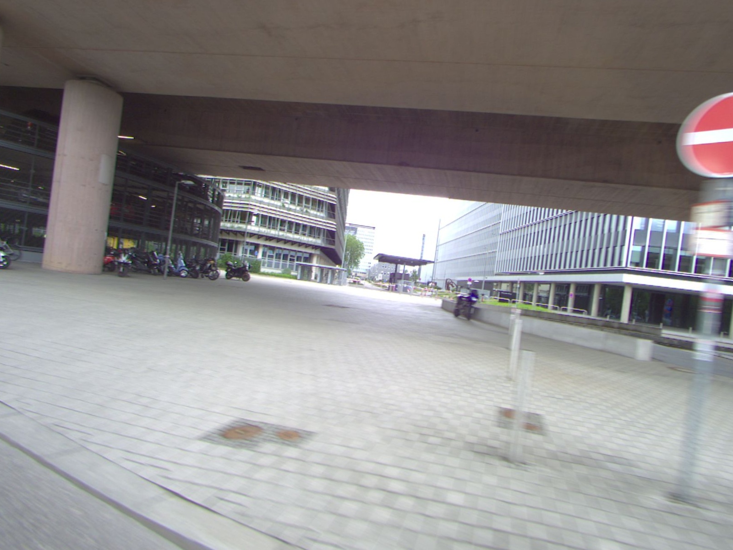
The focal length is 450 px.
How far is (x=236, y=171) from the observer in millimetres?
32921

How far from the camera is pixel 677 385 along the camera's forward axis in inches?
309

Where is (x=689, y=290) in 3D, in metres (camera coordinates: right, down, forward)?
(36.59, 1.69, 49.69)

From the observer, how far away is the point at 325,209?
7652 centimetres

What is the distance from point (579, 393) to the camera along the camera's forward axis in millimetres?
6217

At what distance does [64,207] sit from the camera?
1803 centimetres

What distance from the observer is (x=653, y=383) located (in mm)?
7746

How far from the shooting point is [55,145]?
22.6 meters

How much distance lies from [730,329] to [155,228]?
2256 inches

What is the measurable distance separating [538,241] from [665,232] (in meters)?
27.2

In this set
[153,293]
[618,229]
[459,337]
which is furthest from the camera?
[618,229]

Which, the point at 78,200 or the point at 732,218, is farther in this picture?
the point at 78,200

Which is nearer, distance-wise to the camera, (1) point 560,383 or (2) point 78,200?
(1) point 560,383

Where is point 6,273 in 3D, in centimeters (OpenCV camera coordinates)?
(-1115, -2, 1450)

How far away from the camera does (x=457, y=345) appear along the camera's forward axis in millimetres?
9804

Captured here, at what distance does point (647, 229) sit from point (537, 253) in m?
26.0

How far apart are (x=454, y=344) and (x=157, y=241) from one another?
23.1m

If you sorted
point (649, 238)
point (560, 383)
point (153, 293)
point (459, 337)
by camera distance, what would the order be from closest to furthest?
1. point (560, 383)
2. point (459, 337)
3. point (153, 293)
4. point (649, 238)

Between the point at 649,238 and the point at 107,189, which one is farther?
the point at 649,238

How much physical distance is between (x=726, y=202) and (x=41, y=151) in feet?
87.3

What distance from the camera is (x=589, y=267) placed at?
58.7 m

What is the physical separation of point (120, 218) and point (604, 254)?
52.9 metres

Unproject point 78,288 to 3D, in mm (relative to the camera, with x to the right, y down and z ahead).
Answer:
(-7764, 377, 12539)
